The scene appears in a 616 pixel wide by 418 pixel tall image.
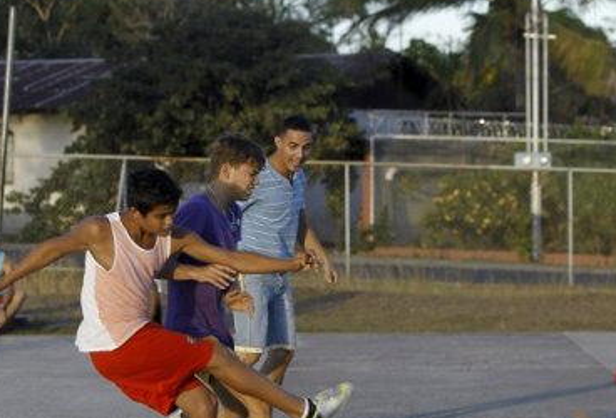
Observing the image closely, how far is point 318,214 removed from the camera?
100 ft

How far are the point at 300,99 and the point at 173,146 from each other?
8.96 feet

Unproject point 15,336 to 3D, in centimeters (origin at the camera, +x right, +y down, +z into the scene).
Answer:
(-289, 127, 1610)

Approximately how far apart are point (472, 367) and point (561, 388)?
1.47m

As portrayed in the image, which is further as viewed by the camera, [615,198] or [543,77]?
[543,77]

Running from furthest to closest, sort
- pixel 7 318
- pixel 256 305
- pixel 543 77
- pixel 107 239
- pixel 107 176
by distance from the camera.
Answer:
pixel 543 77
pixel 107 176
pixel 7 318
pixel 256 305
pixel 107 239

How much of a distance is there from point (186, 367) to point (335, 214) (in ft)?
68.7

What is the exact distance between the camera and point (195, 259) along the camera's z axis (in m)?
7.42

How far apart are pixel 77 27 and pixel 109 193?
30254 millimetres

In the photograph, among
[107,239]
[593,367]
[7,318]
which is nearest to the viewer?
[107,239]

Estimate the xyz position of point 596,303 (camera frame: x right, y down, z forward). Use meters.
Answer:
(3.61, 1.18, 20.16)

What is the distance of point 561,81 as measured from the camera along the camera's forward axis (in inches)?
1784

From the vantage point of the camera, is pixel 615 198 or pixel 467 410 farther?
pixel 615 198

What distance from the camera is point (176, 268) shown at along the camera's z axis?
7.17 metres

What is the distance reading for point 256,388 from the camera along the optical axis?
7.03m

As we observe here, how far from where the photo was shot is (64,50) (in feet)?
172

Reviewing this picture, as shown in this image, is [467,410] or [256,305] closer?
[256,305]

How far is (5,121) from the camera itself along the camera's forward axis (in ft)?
66.7

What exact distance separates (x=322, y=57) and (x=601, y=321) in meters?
18.1

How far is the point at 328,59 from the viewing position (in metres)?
37.8

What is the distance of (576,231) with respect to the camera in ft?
86.8

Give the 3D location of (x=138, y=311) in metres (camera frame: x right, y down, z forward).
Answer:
(-0.73, 0.44, 6.98)

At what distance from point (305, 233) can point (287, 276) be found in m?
0.49
